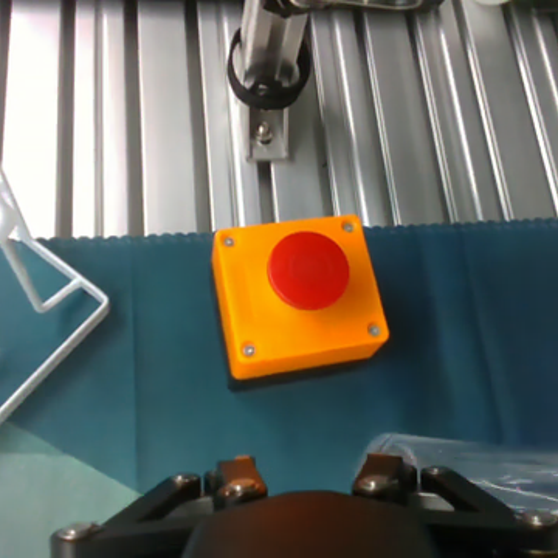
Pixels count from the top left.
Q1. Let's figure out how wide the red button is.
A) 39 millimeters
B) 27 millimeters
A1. A) 39 millimeters

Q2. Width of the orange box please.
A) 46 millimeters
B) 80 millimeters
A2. B) 80 millimeters

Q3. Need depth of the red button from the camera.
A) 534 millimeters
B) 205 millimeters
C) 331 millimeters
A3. C) 331 millimeters

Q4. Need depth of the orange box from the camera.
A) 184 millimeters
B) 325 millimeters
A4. B) 325 millimeters

